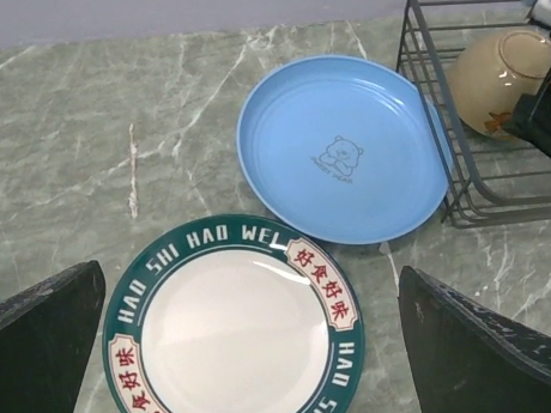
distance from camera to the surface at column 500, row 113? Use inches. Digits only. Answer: 19.3
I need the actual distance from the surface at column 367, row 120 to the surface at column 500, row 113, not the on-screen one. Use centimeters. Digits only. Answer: 12.4
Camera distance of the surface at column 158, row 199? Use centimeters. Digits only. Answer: 48.3
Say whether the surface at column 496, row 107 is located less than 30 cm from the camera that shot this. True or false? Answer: False
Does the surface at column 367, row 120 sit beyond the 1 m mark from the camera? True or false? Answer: False
